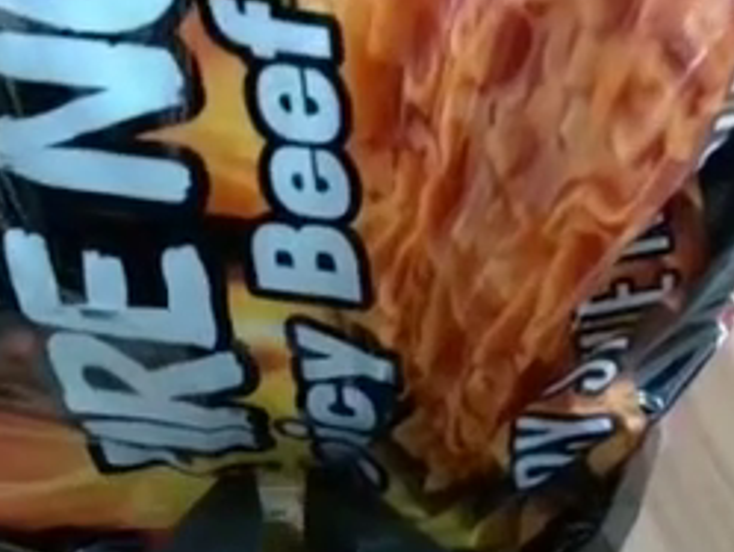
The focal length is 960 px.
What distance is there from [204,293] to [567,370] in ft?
0.108

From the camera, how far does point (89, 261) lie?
8.0 cm

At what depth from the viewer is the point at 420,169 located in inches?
3.14

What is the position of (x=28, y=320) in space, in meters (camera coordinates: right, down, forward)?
(-0.030, 0.004, 0.082)

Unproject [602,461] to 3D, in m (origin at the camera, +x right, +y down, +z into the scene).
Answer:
(0.022, 0.018, 0.094)

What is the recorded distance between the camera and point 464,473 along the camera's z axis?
0.306 ft

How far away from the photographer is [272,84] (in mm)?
76

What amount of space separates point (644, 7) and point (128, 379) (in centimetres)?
5.2

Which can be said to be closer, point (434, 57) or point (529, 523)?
point (434, 57)

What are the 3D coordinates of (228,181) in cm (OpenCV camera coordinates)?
(-1.1, -0.8, 7.8)

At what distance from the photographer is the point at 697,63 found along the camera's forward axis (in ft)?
0.259

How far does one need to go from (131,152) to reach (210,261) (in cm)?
1.1

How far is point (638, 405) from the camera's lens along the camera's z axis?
9.3 cm

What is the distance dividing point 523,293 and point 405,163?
0.015m

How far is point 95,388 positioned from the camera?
0.086 m

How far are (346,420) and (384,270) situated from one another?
0.016m

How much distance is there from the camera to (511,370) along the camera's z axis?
0.288 ft

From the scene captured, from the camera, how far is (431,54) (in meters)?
0.077
